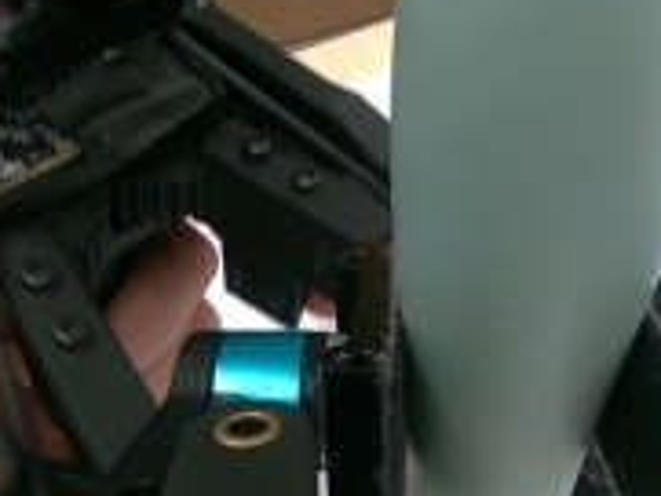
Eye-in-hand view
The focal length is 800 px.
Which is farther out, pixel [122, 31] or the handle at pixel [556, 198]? Pixel [122, 31] is farther.
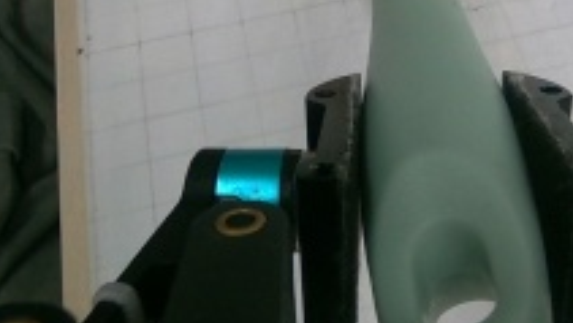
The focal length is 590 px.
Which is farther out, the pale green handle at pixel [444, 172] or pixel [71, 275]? Pixel [71, 275] is farther.
